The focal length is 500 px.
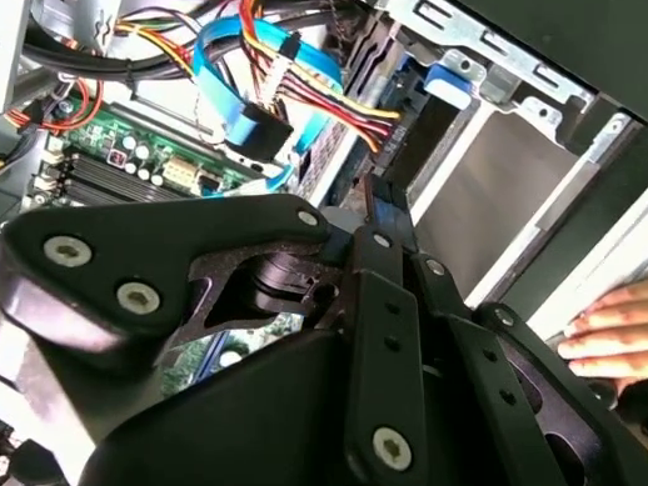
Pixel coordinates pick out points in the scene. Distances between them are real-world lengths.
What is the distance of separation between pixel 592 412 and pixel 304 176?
184 mm

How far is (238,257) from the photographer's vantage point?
9.9cm

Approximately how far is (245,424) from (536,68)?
0.491ft

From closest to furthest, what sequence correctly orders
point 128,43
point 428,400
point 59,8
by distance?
point 428,400
point 59,8
point 128,43

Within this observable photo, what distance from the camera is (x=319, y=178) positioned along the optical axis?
0.21 meters

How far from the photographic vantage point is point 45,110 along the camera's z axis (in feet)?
0.96

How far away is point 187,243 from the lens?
0.285 ft

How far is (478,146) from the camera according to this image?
0.31 metres

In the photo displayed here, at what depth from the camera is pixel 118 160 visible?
32.8 centimetres

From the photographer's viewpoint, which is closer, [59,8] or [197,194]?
[59,8]

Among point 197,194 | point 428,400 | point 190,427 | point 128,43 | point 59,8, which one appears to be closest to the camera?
point 190,427

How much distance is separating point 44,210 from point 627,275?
1.497 feet

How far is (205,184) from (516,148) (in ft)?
0.65

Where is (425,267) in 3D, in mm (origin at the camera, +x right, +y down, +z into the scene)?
(27, 7, 130)

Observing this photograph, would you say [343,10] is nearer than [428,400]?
No

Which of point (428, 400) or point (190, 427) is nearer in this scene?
point (190, 427)

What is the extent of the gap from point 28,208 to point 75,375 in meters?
0.34

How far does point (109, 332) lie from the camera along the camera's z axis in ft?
0.22

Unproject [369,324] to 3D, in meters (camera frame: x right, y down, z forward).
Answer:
(0.008, 0.014, 0.086)

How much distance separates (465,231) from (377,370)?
225 millimetres

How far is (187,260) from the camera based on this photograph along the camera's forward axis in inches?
3.28

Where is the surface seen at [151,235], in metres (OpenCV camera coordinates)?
(-0.029, -0.001, 0.084)

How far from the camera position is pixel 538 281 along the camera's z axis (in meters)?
0.20
